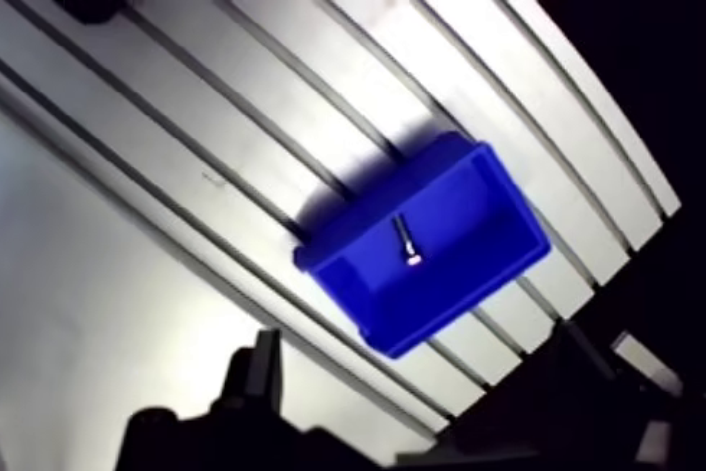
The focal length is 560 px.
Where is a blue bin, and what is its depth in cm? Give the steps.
Pixel: (458, 232)
Edges: (377, 185), (470, 308)
Span in pixels = sqrt((470 - 377)^2 + (308 - 185)^2) = 154 px
True span ≈ 11.8 cm
Depth = focal length * true span / span in pixels = 560 * 11.8 / 154 = 42.9 cm
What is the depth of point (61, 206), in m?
0.426
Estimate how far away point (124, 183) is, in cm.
43.0
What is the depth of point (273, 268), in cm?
46.6
